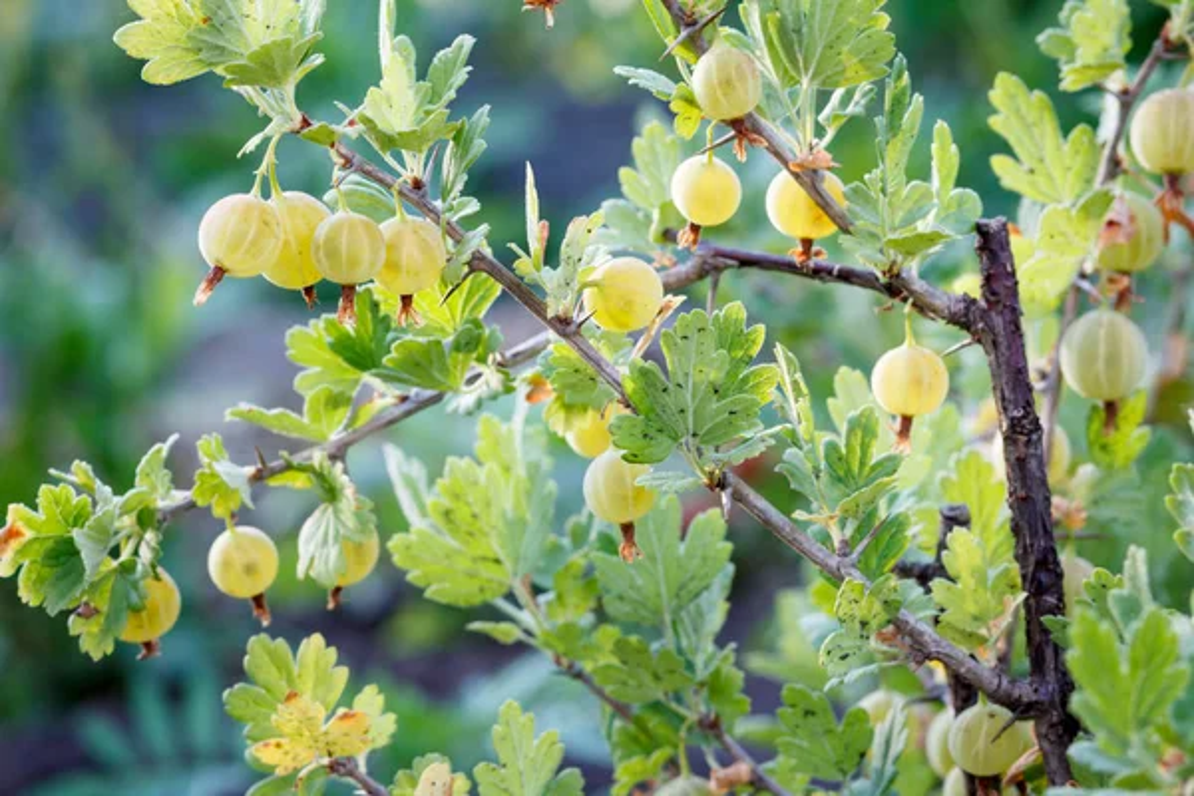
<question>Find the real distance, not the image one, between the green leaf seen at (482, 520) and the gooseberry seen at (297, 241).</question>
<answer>About 0.098m apart.</answer>
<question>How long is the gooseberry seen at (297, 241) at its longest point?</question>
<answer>Looks like 0.020m.</answer>
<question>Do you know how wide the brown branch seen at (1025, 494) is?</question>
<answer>I'd estimate 0.008m.</answer>
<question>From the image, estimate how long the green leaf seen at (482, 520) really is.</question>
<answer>Probably 0.043m.</answer>
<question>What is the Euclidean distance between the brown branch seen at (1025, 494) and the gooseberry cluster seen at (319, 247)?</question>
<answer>That's roughly 0.141m.</answer>
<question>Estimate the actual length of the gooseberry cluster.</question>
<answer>About 0.045m.</answer>
